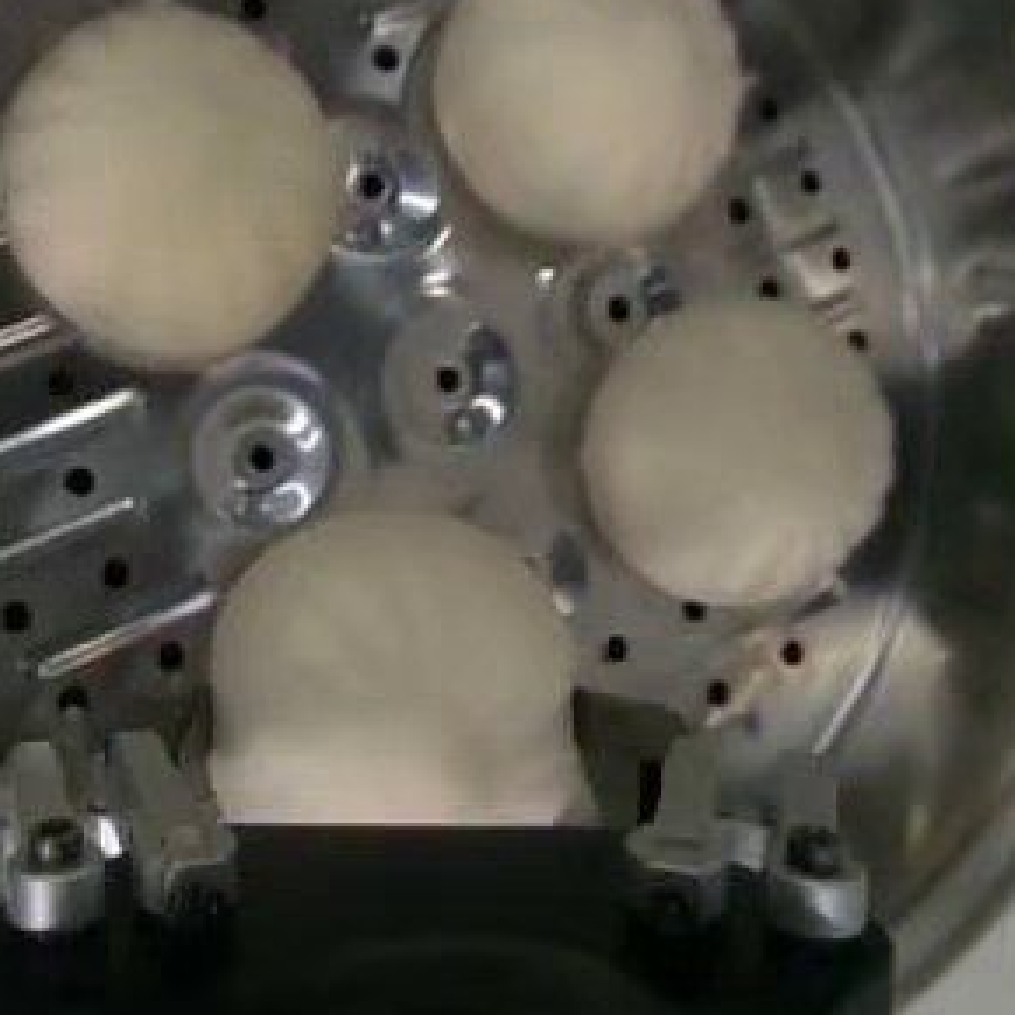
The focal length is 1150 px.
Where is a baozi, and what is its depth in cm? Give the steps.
Position in the image: (180, 187)
Endpoints: (32, 67), (301, 296)
Size in the image = √((301 - 32)² + (296 - 67)²) = 353 px
Real size ≈ 7.3 cm
Distance from the camera = focal length · real size / size in the image = 1150 · 7.3 / 353 = 23.8 cm
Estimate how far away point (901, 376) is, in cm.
30.4
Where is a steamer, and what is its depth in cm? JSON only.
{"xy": [995, 327], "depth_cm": 28.1}
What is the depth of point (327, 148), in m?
0.250
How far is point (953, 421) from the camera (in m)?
0.294
